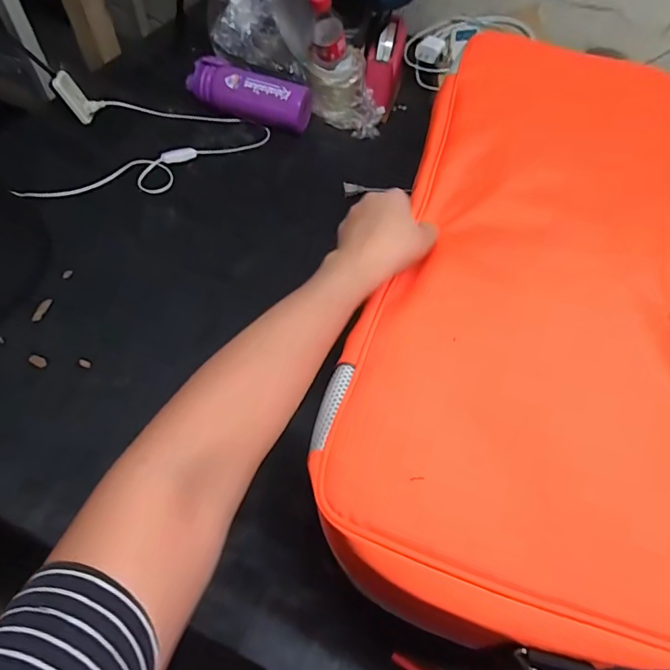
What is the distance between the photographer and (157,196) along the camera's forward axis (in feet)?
2.39

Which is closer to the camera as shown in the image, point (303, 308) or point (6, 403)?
point (303, 308)

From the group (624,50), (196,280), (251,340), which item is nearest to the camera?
(251,340)

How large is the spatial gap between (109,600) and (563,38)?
122.9 cm

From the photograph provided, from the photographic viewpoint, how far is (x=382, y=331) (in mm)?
358

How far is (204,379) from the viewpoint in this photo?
287 millimetres

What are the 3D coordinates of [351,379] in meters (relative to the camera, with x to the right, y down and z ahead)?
(0.012, 0.033, 0.335)

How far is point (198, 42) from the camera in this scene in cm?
93.4

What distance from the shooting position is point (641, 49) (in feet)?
3.10

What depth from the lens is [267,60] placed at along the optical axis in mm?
844

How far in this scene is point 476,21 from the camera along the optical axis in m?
0.91

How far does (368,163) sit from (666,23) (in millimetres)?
676

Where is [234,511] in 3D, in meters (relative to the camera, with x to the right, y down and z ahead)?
(-0.062, 0.108, 0.279)

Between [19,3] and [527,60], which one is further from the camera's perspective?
[19,3]

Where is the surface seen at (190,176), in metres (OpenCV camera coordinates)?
(-0.243, -0.266, 0.763)

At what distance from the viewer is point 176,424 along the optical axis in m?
0.27

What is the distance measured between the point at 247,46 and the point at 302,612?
0.87 metres

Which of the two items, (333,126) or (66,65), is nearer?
(333,126)

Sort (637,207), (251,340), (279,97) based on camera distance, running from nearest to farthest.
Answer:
1. (251,340)
2. (637,207)
3. (279,97)

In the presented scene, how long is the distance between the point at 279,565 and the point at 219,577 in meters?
0.06

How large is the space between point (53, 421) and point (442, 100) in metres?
0.62

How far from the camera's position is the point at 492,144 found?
0.49m

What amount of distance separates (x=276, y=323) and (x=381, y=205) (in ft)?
0.48
